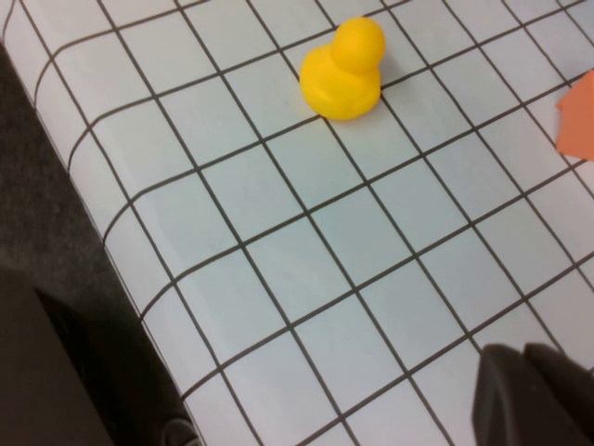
Could you tell me the width of the yellow duck at (342, 71)?
[A] 4 centimeters
[B] 2 centimeters

A

